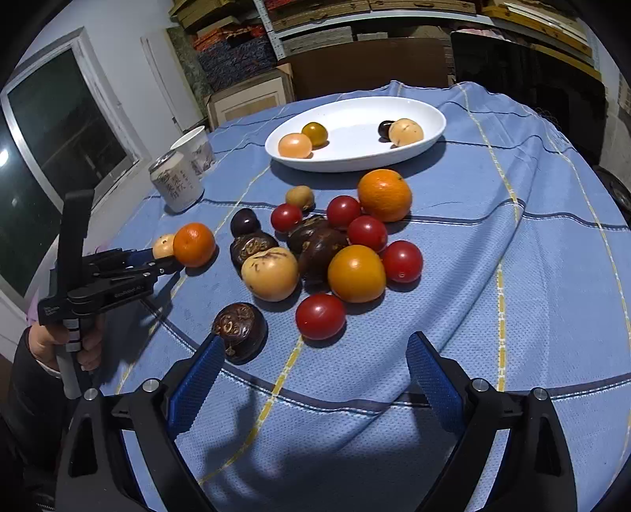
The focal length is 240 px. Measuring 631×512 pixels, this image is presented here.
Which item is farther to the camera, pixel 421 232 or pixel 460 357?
pixel 421 232

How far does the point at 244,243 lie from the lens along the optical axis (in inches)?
8.01

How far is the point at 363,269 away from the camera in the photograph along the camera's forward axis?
145mm

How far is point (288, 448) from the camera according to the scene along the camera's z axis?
116 millimetres

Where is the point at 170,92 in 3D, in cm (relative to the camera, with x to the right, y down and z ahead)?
(-92.9, -111.4, 101.9)

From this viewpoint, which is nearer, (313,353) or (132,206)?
(313,353)

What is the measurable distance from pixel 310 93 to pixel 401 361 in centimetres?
141.5

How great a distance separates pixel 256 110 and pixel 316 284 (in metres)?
1.44

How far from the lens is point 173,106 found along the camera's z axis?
1087mm

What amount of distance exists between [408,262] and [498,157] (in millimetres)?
234

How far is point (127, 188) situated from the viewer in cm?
101.5

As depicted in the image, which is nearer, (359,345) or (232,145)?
(359,345)

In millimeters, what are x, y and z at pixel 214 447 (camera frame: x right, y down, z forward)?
(-71, 123, 123)

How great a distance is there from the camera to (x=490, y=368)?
0.11m

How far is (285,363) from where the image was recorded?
0.15 meters

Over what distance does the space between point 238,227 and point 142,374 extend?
0.582ft

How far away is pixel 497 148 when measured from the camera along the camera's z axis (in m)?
0.24

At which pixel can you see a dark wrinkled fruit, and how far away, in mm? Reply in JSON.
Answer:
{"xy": [239, 329], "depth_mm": 154}
